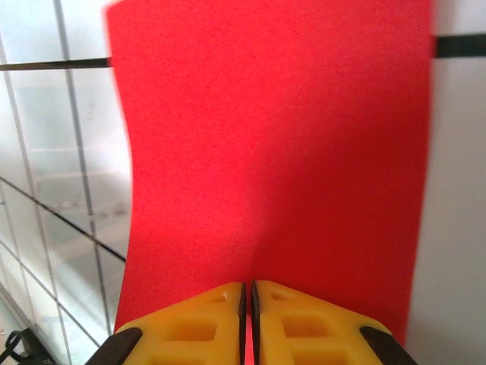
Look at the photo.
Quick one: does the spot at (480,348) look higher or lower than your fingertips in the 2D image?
Lower.
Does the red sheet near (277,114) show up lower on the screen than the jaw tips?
No.
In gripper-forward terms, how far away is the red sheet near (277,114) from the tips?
Roughly 1.2 cm.
